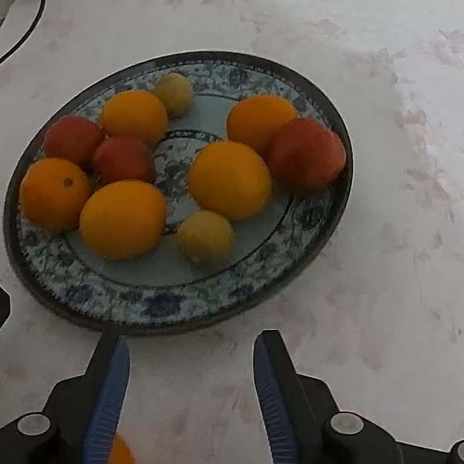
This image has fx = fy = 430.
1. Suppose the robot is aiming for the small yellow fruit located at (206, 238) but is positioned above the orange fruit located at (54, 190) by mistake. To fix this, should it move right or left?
Right
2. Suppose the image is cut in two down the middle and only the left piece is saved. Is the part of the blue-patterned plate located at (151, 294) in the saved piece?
Yes
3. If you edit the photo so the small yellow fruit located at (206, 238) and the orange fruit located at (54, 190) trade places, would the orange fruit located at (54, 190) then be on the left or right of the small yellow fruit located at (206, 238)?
Right
